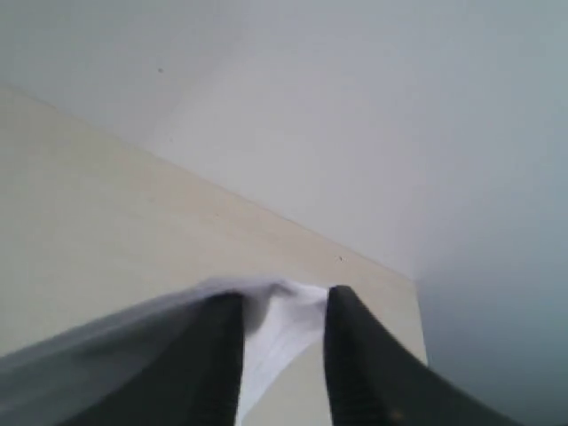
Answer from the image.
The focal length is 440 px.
Depth of the point at <190, 180> from the viewer?
Answer: Around 379mm.
Depth ordering question: the point at <38, 350> in front of the point at <169, 388> relative to the camera?
Answer: no
Depth reading at the point at <541, 340>?
Answer: It's roughly 546mm from the lens.
Find the distance between the point at <514, 388> and the camera.
Answer: The point at <514, 388> sits about 695mm away.
Work out how far the point at <19, 209> is from the camera's viewpoint.
Answer: Looks like 284mm.
What's the camera depth reading for the point at <256, 193>?
Answer: I'd say 390mm.
